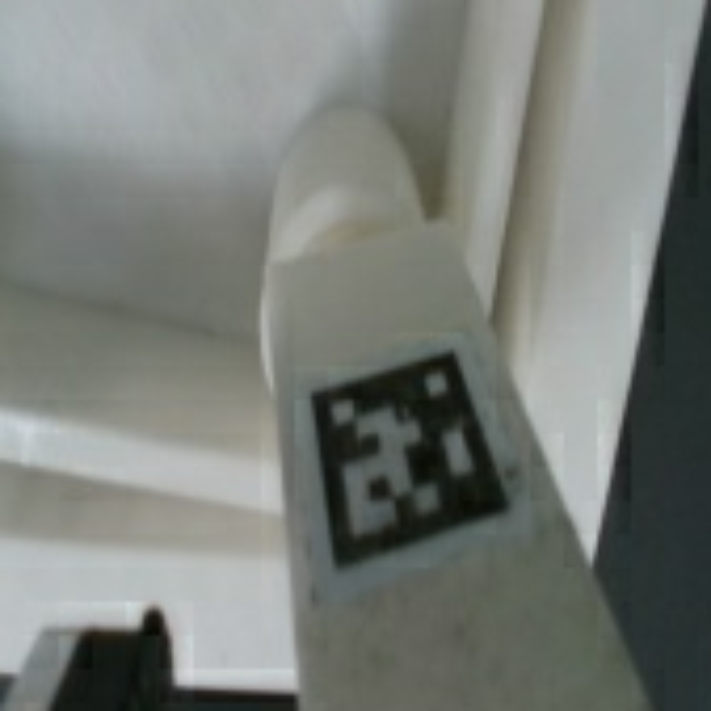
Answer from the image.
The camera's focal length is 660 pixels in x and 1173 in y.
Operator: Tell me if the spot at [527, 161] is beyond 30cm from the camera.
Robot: no
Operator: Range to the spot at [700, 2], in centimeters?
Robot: It's roughly 10.9cm from the lens.
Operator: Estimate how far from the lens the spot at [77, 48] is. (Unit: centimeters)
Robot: Somewhere near 13.7cm.
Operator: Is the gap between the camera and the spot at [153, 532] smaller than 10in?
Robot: yes
